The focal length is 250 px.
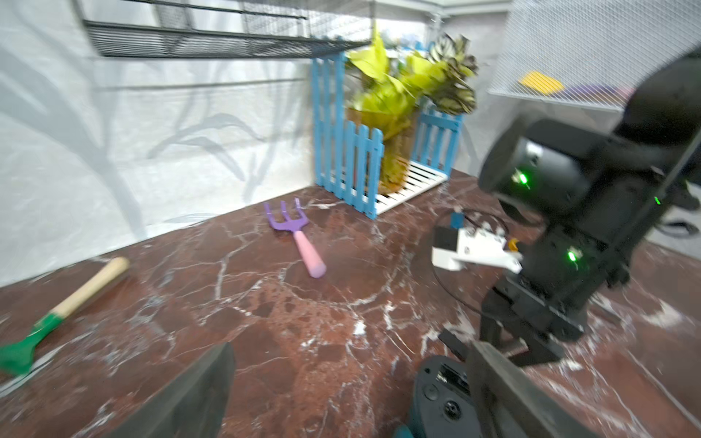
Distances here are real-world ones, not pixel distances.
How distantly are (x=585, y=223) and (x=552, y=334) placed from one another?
0.279 feet

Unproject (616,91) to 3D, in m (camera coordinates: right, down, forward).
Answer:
(0.520, -0.231, 0.478)

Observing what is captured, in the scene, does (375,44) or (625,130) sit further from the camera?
(375,44)

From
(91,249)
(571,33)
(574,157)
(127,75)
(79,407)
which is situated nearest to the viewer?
(574,157)

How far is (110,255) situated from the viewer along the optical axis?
0.41 m

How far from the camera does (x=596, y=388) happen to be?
0.26m

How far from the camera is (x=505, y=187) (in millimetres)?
191

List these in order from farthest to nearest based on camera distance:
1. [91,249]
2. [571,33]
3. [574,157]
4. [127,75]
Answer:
[571,33] → [91,249] → [127,75] → [574,157]

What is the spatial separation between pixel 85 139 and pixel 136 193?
0.10 meters

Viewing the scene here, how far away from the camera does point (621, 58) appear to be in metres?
0.47

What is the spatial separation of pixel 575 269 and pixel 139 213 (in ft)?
2.05

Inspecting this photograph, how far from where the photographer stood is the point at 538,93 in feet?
1.70

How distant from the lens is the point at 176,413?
0.07m

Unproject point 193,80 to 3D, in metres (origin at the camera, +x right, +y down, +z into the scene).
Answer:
(-0.274, -0.225, 0.432)

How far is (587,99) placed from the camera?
49.5 cm

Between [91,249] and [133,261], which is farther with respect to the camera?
[91,249]

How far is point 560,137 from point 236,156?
20.91 inches

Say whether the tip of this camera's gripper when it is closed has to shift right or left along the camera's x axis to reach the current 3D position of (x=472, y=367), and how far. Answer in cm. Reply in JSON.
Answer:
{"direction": "right", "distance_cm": 4.5}

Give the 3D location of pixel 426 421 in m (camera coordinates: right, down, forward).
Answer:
(0.060, 0.148, 0.191)

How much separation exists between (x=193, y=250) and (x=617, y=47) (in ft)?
2.83

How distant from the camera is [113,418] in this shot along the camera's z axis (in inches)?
9.12

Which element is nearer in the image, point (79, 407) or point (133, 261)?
point (79, 407)

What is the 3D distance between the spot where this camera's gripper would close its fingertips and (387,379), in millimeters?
209

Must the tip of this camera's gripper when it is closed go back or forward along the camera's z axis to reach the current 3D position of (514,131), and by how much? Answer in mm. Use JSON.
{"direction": "forward", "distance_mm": 99}

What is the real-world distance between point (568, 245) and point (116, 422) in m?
0.43

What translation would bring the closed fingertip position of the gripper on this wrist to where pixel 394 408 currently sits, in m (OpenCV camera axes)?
(0.045, 0.127, 0.148)

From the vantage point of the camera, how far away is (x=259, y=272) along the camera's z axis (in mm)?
385
